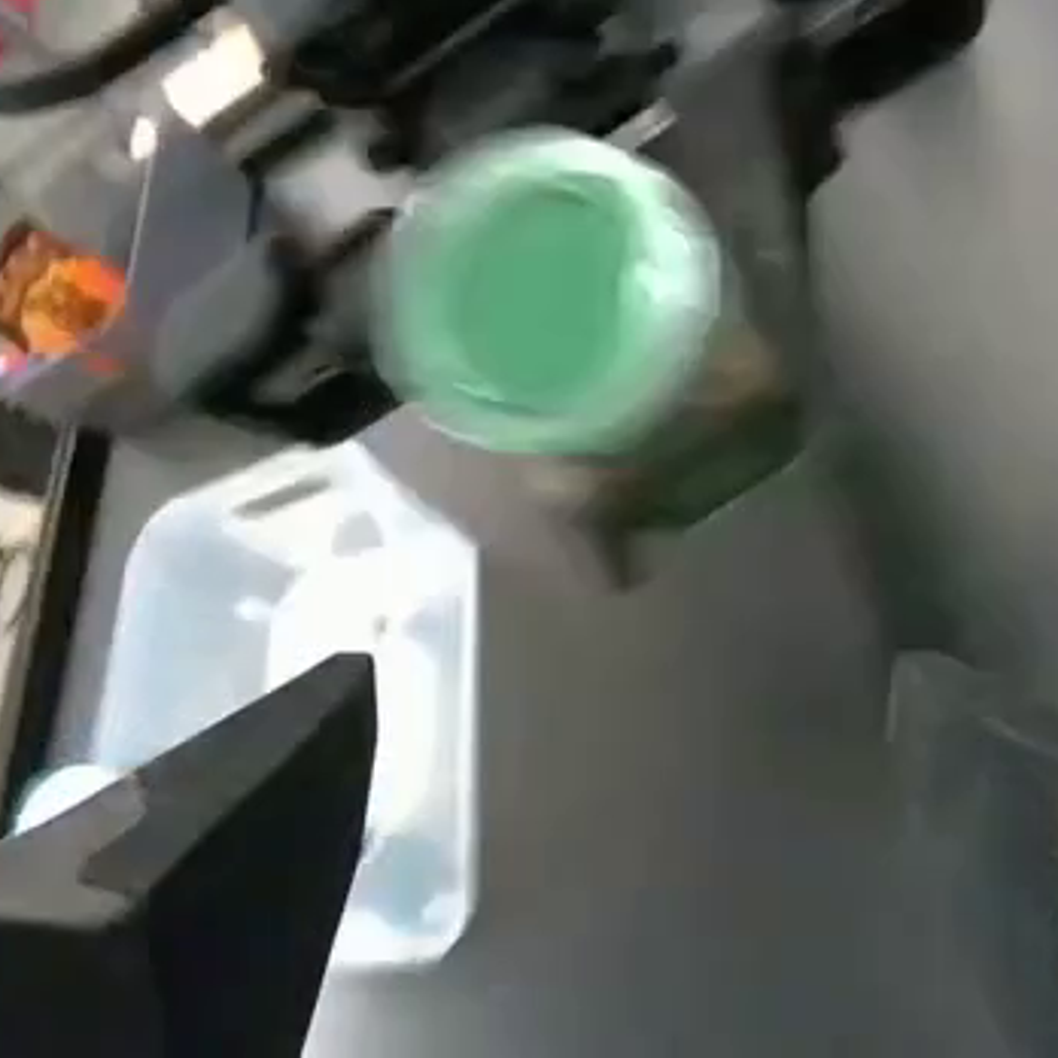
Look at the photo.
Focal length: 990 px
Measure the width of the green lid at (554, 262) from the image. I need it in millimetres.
45 millimetres

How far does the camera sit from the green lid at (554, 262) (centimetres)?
13.3 centimetres

